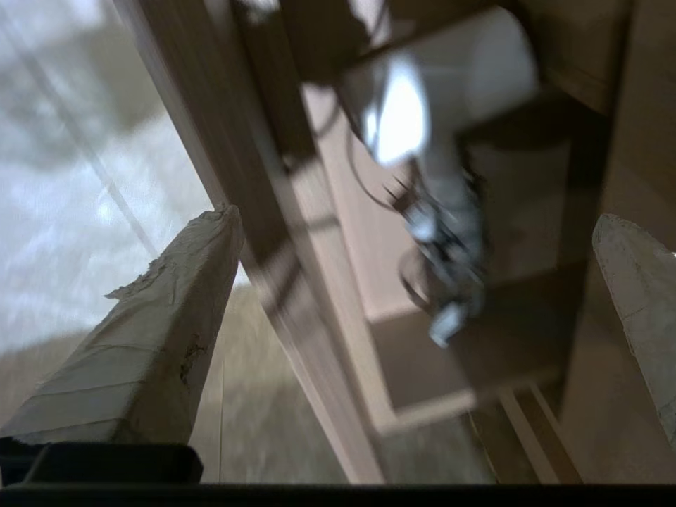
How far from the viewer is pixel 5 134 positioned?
581 mm

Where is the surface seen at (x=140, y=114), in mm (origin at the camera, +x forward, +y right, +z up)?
(586, -243, 172)

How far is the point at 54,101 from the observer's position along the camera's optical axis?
22.22 inches

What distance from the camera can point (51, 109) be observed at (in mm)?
569

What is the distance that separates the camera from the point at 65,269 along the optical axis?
2.312 ft

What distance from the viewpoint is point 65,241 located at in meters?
0.677

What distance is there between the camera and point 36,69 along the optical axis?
54.2 cm

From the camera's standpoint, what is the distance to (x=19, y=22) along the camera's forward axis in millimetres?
514

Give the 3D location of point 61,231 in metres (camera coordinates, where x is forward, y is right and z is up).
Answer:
(0.666, -0.381, 0.031)

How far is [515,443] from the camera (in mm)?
495

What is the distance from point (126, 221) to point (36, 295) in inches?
7.75

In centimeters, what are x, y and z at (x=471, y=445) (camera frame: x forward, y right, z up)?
(51.1, 15.5, -22.3)

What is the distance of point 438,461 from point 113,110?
570 mm

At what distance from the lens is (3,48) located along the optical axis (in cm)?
52.7
